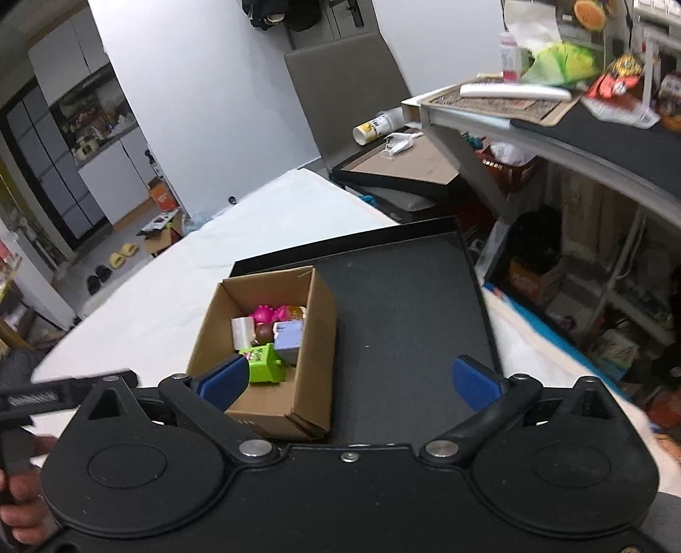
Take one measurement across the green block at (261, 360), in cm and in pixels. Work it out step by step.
Actual span: about 4.8 cm
Endpoints: (257, 346), (269, 382)
Apparent span = sqrt((269 - 257)^2 + (382 - 346)^2) = 38 px
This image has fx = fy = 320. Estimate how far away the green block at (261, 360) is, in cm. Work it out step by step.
Depth = focal length * actual span / apparent span = 320 * 4.8 / 38 = 40.4 cm
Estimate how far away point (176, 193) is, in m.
1.48
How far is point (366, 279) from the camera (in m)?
0.49
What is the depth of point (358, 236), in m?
0.52
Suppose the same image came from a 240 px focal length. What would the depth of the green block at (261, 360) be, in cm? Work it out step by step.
Depth = focal length * actual span / apparent span = 240 * 4.8 / 38 = 30.3 cm
